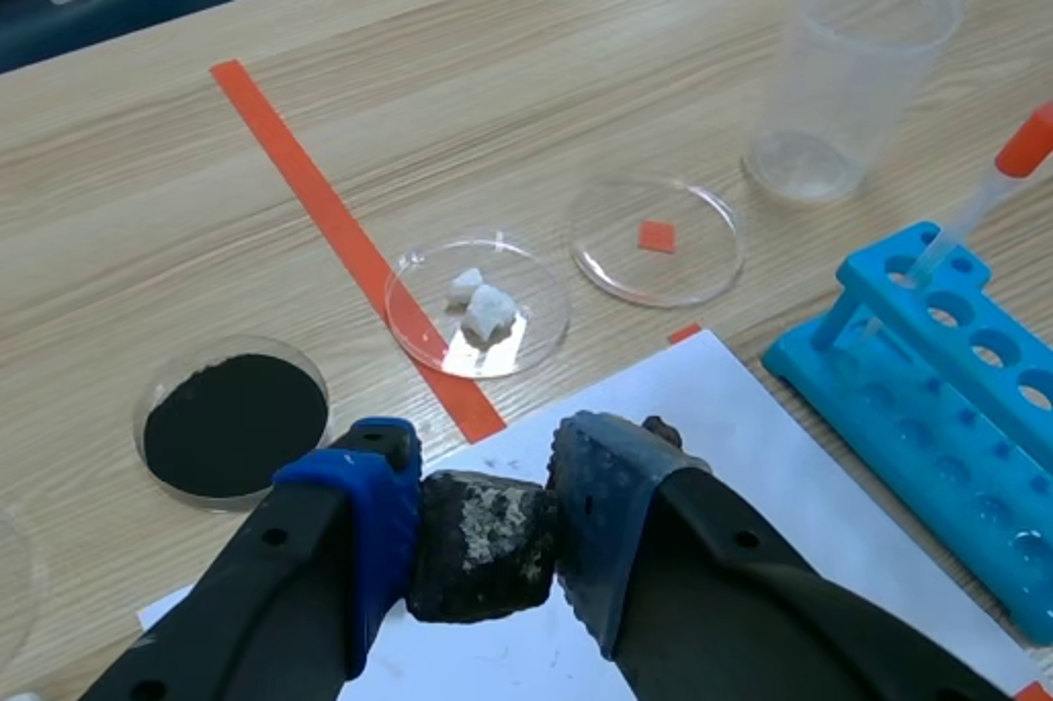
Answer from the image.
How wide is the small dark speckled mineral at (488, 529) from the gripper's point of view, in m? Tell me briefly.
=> Around 0.022 meters, I'd say.
